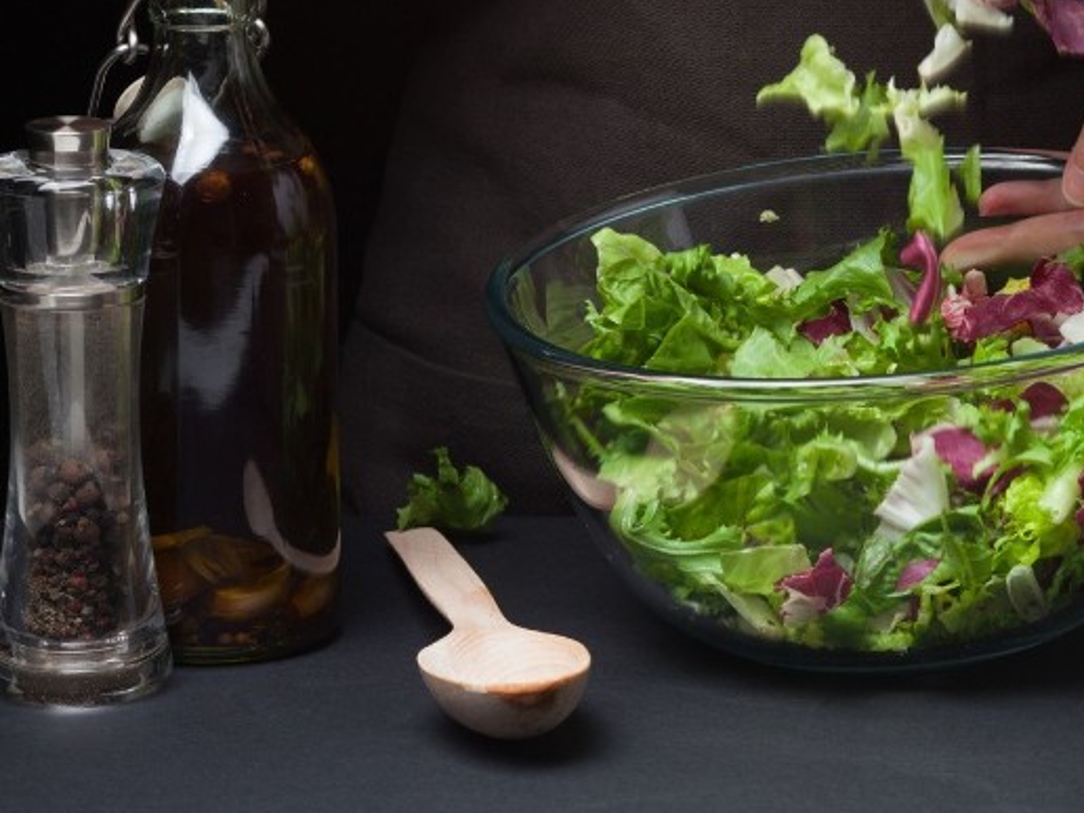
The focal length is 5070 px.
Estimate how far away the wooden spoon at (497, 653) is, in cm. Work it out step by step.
Edge pixels: (385, 535), (585, 691)
Real size parallel to the image plane ~ 8.1 cm
Apparent size = sqrt((585 - 385)**2 + (691 - 535)**2) = 254 px
Distance = focal length * real size / apparent size = 5070 * 8.1 / 254 = 161.7 cm
